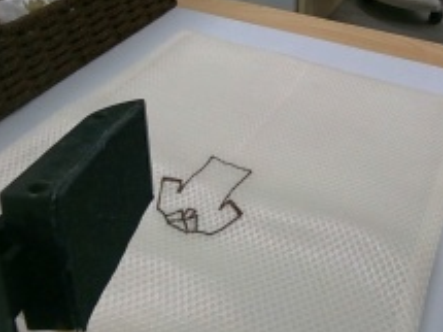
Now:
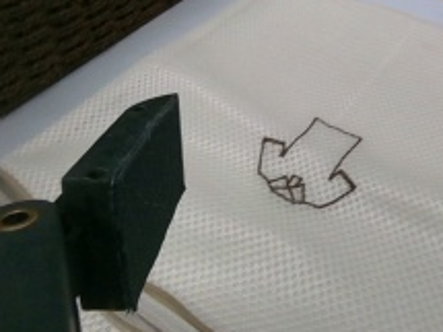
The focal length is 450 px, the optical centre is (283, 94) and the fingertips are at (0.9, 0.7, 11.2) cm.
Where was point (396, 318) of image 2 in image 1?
[269, 323]
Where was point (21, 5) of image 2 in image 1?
out of view
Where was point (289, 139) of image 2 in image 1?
[186, 176]
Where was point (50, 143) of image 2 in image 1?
out of view
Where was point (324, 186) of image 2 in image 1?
[215, 215]
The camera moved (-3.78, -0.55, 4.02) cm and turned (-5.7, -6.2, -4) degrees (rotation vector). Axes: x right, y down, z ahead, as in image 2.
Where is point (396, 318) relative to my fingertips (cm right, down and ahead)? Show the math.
In image 1: (269, 323)
Lens distortion: small
With the camera's turn undone = (269, 323) rotated by (5.7, 6.2, 4) degrees = (304, 270)
Parallax in x = 304 - 396 = -92 px
Pixels from centre = 304 - 283 = 21 px
Depth = (focal length * move right - pixels from centre * move ahead) / parallax = (450 * (-3.78) - 21 * 4.02) / (-92) = (-1701 - 84.42) / (-92) = -1785.42 / (-92) = 19.4 cm
Right of the camera = (x - centre x) * depth / focal length = (396 - 283) * 19.4 / 450 = 4.9 cm
Down from the camera = (y - centre y) * depth / focal length = (318 - 94) * 19.4 / 450 = 9.7 cm
Offset = (right, down, depth) - fingertips = (4.9, 9.7, 19.4) - (0.9, 0.7, 11.2) = (4.0, 9.0, 8.2) cm
Between the fingers? no
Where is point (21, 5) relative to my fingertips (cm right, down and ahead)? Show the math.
In image 1: out of view, so can't triangulate
Depth ~ 27.8 cm
Right of the camera ~ -16.3 cm
Down from the camera ~ -5.6 cm
Offset = (right, down, depth) - fingertips = (-16.3, -5.6, 27.8) - (0.9, 0.7, 11.2) = (-17.2, -6.3, 16.6) cm
Between the fingers? no
